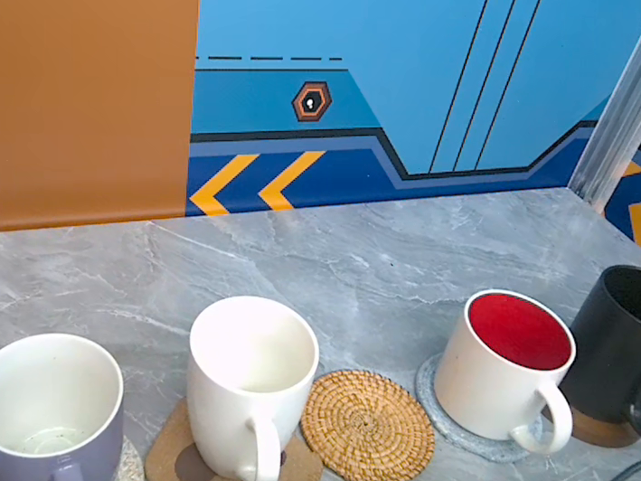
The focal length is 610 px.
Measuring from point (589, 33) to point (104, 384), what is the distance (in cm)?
70.0

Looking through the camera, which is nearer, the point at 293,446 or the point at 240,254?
the point at 293,446

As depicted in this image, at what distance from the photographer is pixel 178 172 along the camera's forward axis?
2.149 ft

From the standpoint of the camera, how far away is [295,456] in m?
0.444

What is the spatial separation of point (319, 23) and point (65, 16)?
0.810 ft

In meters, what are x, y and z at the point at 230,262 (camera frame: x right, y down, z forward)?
(-0.095, 0.023, 0.610)

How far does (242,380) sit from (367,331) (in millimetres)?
175

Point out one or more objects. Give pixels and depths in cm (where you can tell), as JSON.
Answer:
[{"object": "red-lined cup", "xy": [508, 371], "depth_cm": 45.1}, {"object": "rattan coaster", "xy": [368, 425], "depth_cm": 48.5}, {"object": "white cup", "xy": [250, 380]}]

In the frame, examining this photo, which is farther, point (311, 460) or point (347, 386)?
point (347, 386)

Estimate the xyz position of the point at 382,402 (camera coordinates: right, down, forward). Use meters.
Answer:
(0.049, 0.128, 0.506)

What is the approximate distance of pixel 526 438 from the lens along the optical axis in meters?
0.478

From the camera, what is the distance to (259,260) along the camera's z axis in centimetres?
62.4

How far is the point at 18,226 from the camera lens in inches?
24.04

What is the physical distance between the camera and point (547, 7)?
0.747m

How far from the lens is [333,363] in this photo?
21.04 inches

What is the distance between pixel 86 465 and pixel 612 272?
1.445 ft

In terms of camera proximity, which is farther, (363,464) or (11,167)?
(11,167)

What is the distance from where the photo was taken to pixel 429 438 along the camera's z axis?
487 millimetres
